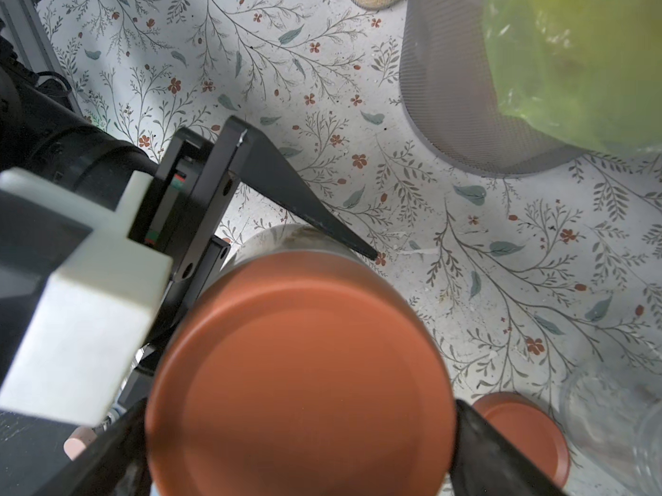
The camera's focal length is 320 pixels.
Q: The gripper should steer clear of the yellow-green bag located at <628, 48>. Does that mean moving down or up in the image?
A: down
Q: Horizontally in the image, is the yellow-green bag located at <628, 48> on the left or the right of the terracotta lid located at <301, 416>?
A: right
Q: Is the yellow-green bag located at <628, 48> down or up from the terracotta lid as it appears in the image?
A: up
